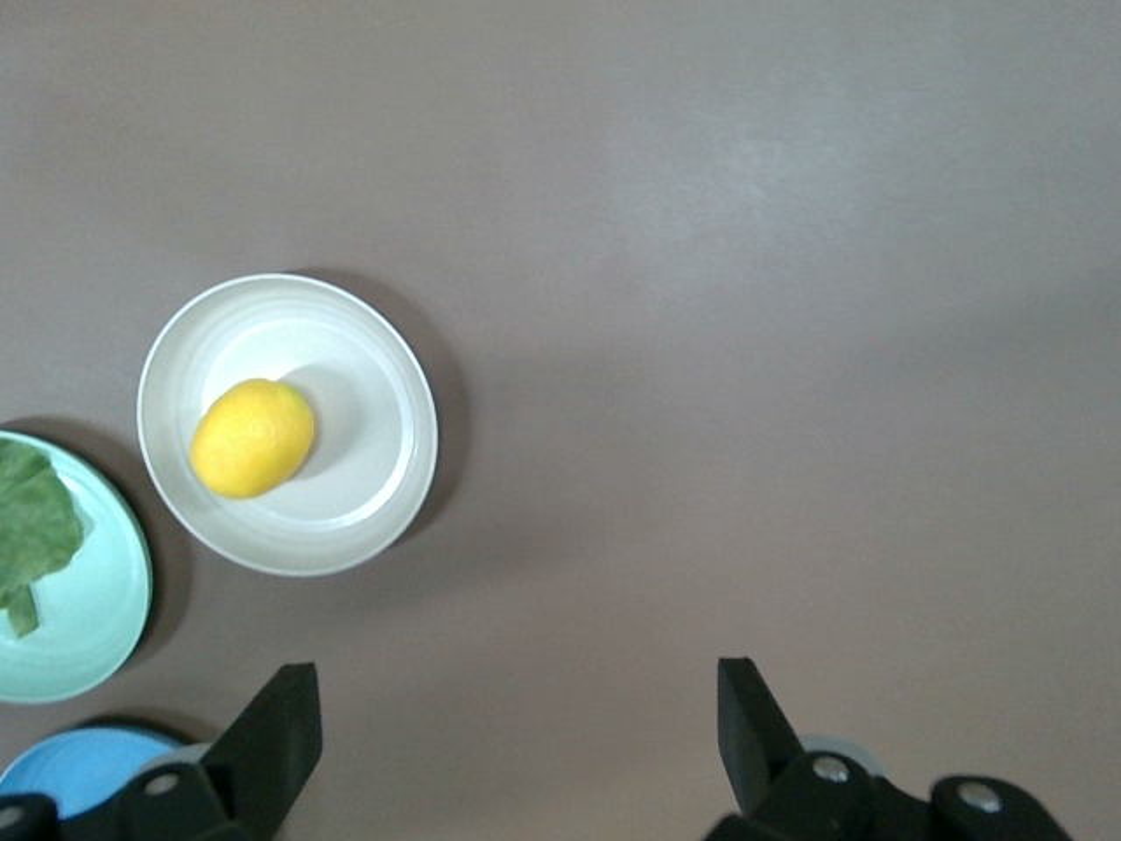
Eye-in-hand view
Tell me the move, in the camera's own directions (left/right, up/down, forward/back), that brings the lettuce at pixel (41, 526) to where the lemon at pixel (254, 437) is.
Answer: 0.180 meters right, then 0.063 meters up, then 0.066 meters back
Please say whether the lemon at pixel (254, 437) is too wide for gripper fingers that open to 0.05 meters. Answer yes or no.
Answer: yes
